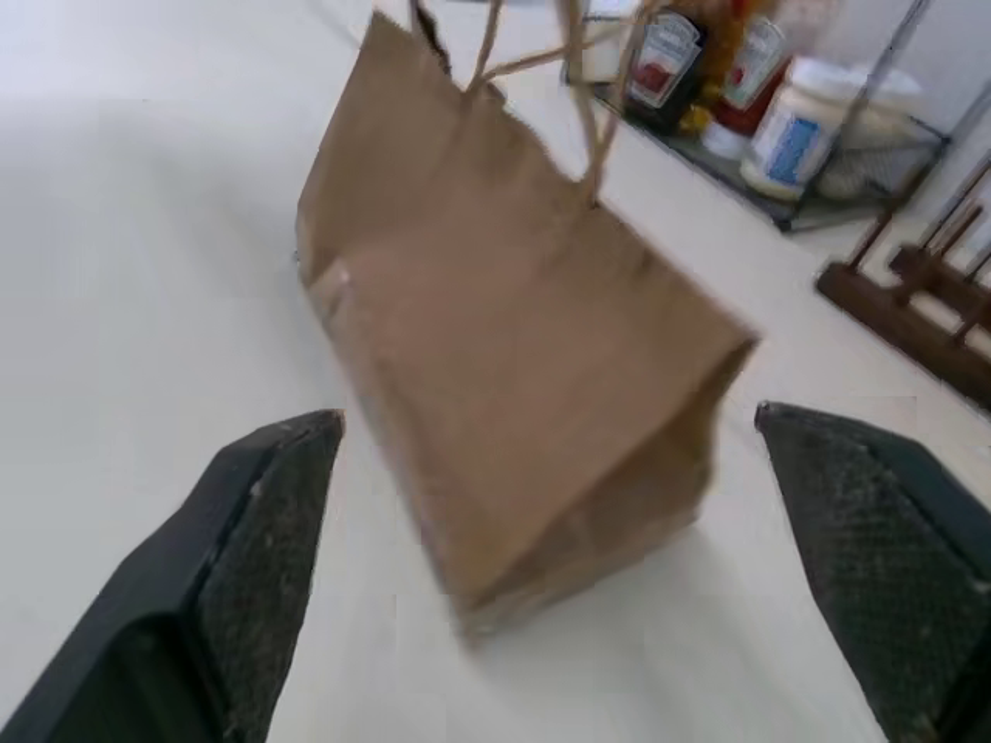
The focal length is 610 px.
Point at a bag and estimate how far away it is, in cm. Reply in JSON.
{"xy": [511, 387], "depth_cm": 17.3}
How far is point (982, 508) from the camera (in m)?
0.066
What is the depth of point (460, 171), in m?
0.205
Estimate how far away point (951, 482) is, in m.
0.069
